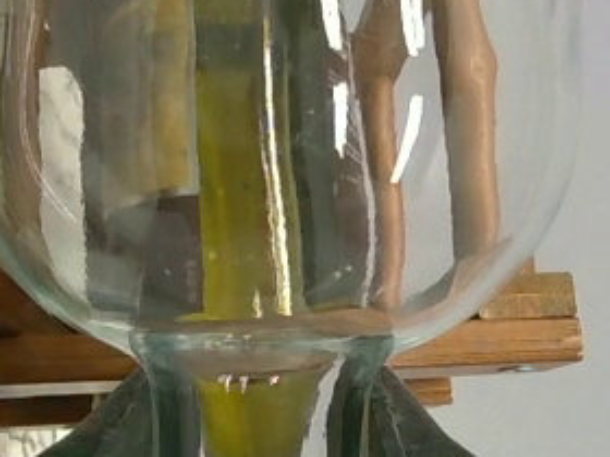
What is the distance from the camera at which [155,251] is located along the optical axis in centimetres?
10.2

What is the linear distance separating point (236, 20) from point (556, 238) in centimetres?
27.9

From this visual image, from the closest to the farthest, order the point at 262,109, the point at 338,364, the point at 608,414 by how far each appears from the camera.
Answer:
the point at 262,109 → the point at 338,364 → the point at 608,414

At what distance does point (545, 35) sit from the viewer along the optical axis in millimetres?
112

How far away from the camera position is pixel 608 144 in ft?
1.12

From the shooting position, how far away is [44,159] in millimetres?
105

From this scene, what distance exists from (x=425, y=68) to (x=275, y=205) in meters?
0.02

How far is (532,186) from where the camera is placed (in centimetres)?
11.6

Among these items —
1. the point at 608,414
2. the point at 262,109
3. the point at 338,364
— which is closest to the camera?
the point at 262,109

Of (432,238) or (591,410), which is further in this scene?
(591,410)

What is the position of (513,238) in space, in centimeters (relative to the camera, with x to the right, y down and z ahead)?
(2.8, 0.1, 11.6)

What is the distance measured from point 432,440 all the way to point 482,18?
0.05 metres

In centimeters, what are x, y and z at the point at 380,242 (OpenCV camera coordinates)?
(0.9, 0.2, 10.3)

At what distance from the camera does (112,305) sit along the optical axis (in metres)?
0.11

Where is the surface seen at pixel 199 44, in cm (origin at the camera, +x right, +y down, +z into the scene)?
(-1.2, -2.0, 9.6)

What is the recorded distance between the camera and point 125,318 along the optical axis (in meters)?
0.11

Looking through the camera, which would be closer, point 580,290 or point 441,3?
point 441,3

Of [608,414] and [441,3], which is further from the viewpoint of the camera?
[608,414]

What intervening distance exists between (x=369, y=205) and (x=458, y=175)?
1.3 cm

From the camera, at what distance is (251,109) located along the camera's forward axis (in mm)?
96

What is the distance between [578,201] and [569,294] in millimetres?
190

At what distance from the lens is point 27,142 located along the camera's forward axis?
10.5cm
